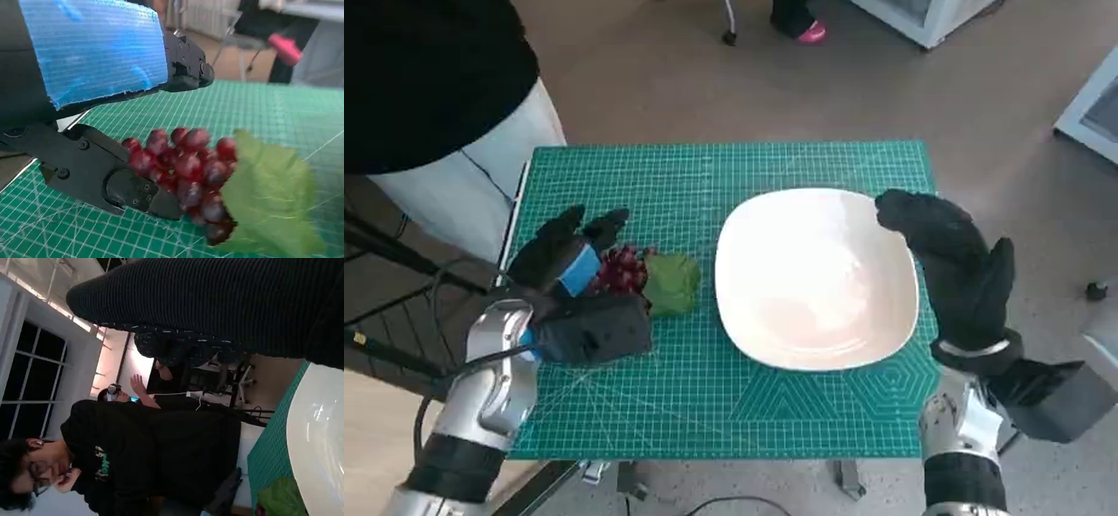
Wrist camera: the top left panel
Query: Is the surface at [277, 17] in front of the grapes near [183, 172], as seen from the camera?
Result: nope
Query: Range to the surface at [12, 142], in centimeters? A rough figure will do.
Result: approx. 7 cm
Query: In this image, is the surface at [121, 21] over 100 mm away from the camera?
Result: nope
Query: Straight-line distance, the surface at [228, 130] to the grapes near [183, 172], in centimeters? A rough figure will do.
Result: approx. 12 cm
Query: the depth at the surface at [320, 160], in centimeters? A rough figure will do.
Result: approx. 22 cm
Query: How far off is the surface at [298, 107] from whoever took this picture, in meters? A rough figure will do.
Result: approx. 0.30 m
